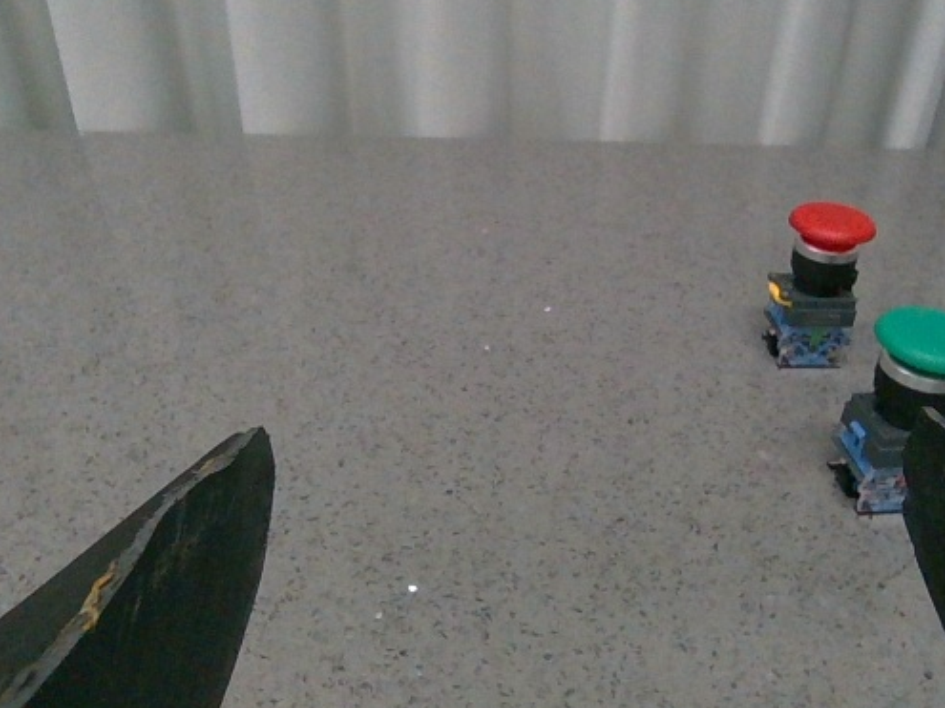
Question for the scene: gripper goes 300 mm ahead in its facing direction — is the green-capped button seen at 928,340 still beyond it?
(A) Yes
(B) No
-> B
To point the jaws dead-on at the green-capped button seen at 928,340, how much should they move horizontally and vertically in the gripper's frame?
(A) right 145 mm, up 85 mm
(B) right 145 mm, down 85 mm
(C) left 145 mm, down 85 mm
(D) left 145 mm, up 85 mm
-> B
